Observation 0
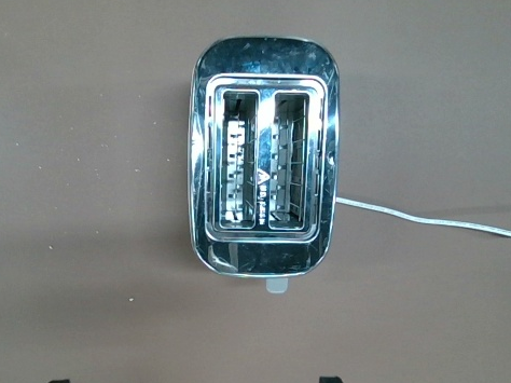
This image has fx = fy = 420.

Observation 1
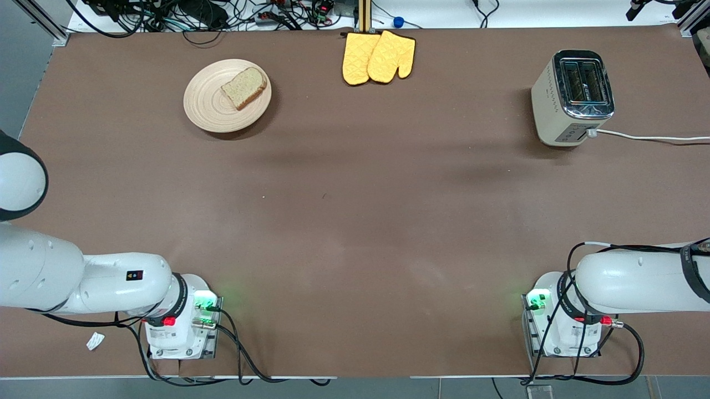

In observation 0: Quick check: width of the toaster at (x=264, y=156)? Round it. ~15 centimeters
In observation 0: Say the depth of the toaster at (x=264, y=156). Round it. ~43 centimeters
